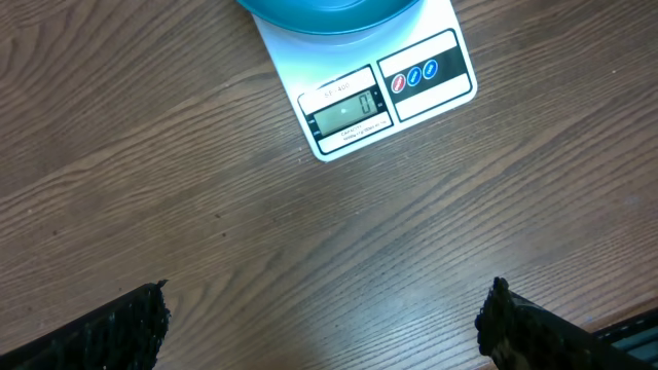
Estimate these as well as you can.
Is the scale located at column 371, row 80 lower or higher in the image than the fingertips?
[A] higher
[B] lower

[A]

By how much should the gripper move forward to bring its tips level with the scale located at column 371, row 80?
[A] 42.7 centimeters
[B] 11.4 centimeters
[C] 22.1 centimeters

[C]

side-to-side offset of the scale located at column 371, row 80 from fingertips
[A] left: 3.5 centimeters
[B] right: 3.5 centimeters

[B]

